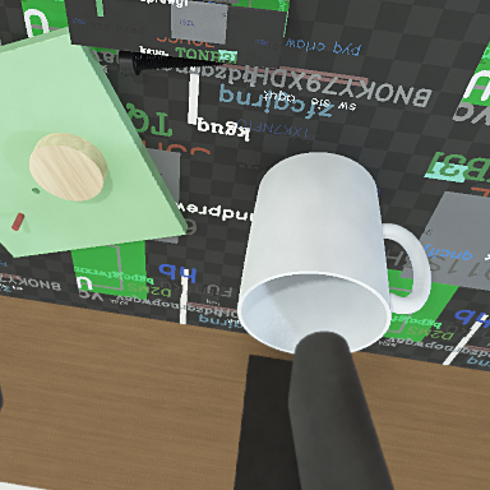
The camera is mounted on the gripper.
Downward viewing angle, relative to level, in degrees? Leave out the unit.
40
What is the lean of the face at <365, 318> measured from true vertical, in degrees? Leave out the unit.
1
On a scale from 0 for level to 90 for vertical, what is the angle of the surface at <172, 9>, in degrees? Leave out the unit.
0
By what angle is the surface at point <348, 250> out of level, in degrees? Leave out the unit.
89
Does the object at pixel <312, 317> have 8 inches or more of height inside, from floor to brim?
no
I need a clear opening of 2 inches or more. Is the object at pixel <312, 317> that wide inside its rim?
yes
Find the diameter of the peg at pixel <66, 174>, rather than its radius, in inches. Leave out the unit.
2
